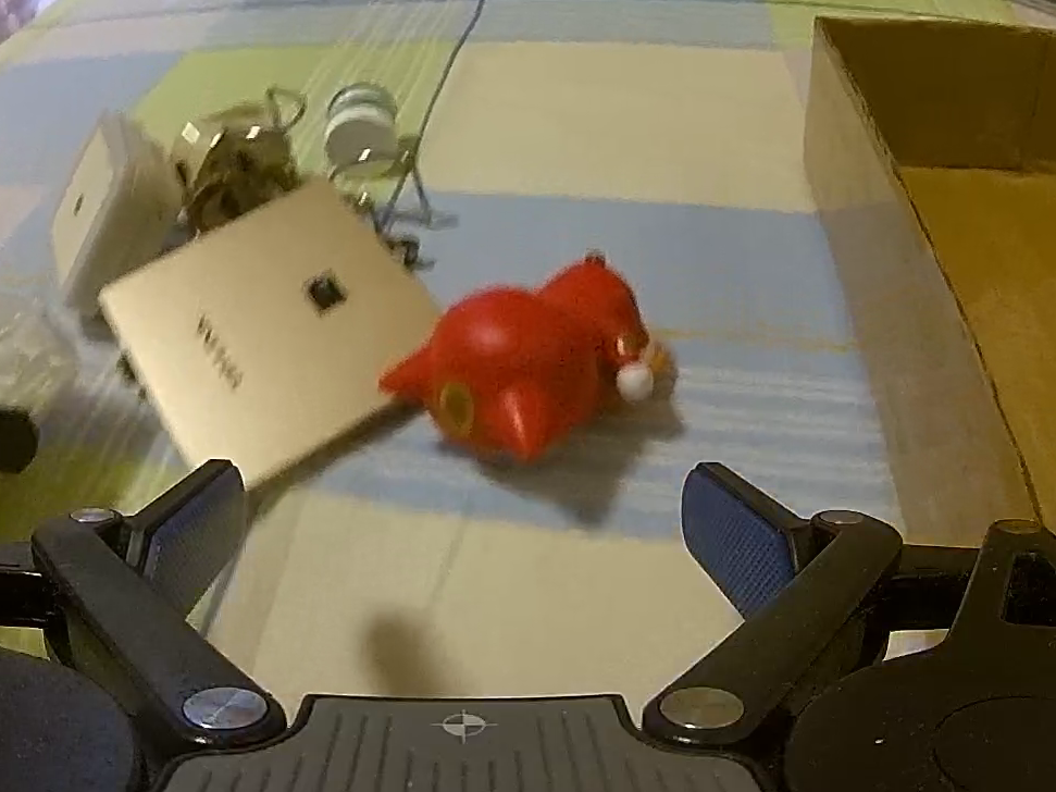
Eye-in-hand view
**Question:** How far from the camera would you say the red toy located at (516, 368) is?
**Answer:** The distance from the camera to the red toy located at (516, 368) is 19.1 cm.

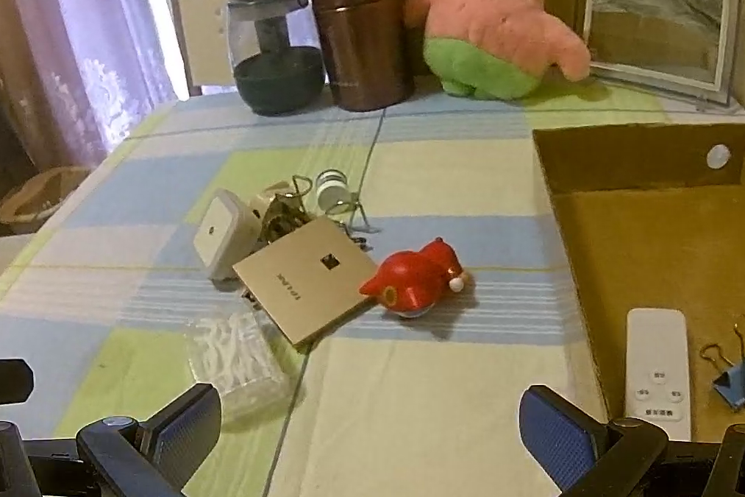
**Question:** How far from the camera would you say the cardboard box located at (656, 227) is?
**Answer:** The distance from the camera to the cardboard box located at (656, 227) is 40.6 cm.

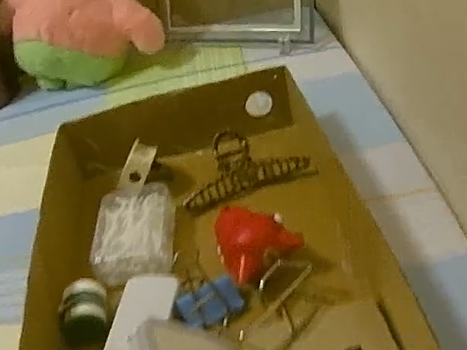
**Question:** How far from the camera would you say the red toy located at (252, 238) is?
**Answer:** The distance from the camera to the red toy located at (252, 238) is 37.7 cm.

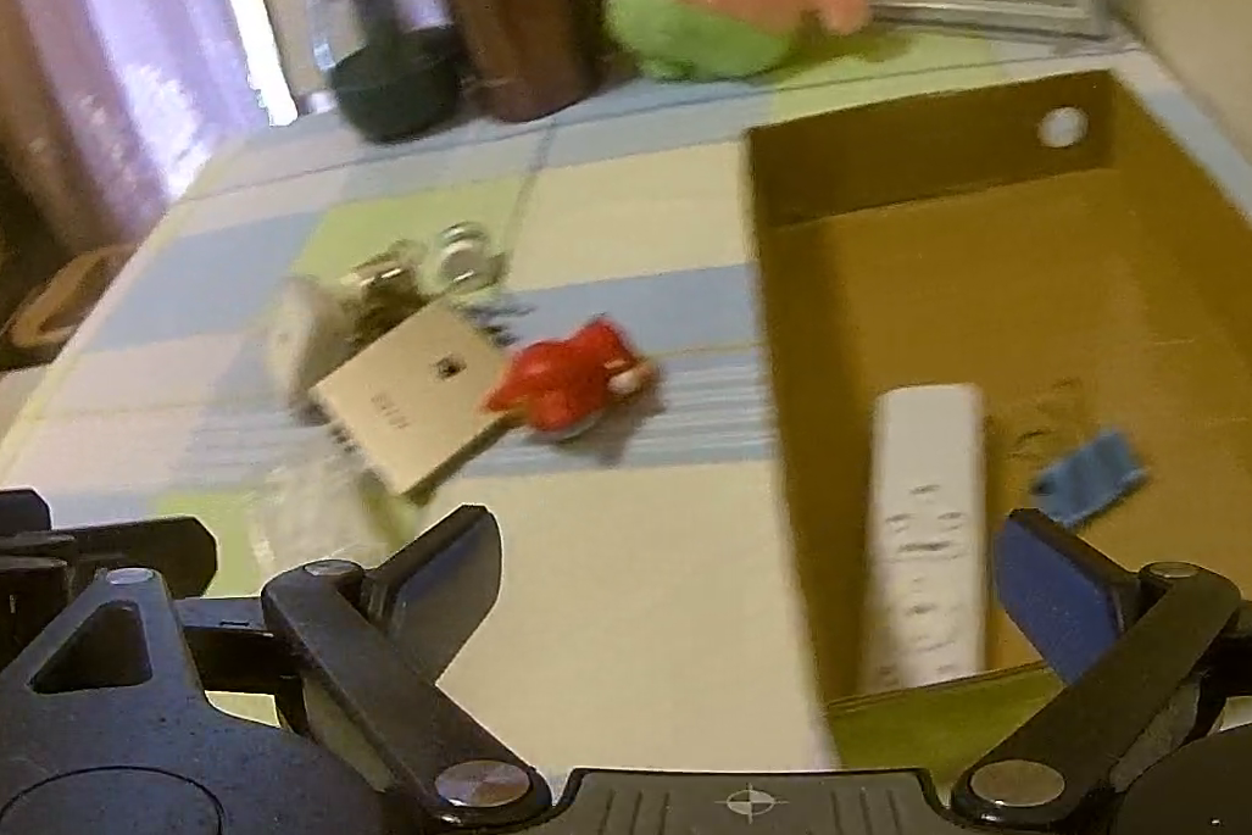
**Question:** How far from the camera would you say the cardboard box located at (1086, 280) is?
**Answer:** The distance from the camera to the cardboard box located at (1086, 280) is 43.2 cm.

